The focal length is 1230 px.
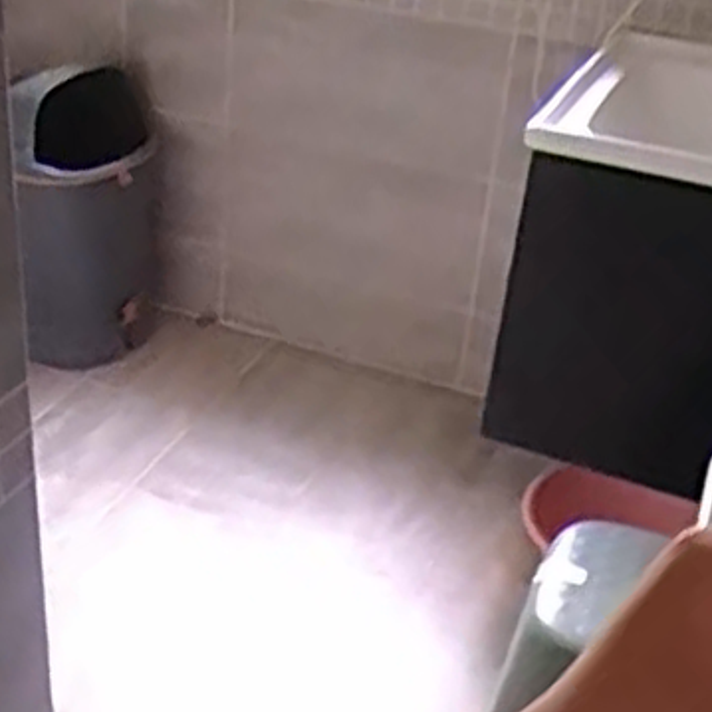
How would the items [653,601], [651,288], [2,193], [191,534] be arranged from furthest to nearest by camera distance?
1. [191,534]
2. [651,288]
3. [2,193]
4. [653,601]

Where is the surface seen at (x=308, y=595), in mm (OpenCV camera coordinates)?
(-90, 445, 2249)

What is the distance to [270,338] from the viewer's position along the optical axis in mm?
2675

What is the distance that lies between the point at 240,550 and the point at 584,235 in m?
0.883

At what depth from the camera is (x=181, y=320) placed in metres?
2.710

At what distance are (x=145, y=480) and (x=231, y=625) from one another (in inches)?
12.61

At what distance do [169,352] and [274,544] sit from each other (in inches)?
22.39

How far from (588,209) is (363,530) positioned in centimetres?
80.0

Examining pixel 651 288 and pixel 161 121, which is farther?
pixel 161 121

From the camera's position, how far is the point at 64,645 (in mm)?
2129

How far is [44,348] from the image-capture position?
2.587m

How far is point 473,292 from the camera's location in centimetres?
268.4

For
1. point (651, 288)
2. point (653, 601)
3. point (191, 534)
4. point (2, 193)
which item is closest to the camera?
point (653, 601)

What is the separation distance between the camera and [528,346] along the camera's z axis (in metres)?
1.922

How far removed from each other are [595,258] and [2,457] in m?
1.052

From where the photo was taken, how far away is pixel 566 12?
2267 mm

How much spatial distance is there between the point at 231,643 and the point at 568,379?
801 mm

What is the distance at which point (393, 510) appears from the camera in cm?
235.1

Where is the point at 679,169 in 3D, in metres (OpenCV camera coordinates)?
(0.438, -0.253, 1.756)

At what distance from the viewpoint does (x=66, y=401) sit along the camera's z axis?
2491 millimetres

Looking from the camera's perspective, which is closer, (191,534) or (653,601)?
(653,601)

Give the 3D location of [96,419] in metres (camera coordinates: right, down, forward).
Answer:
(-0.530, 0.130, 2.454)
